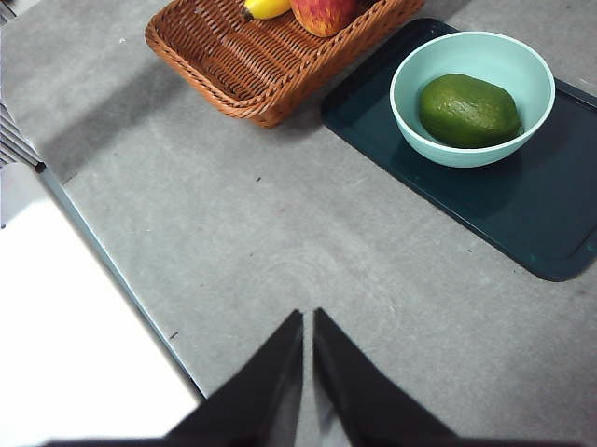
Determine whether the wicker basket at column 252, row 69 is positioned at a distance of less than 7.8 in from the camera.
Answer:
No.
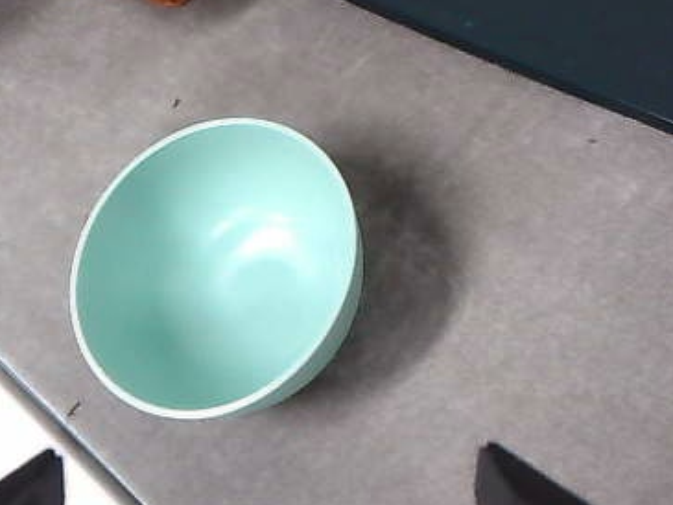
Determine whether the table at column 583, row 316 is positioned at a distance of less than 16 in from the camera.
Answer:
Yes.
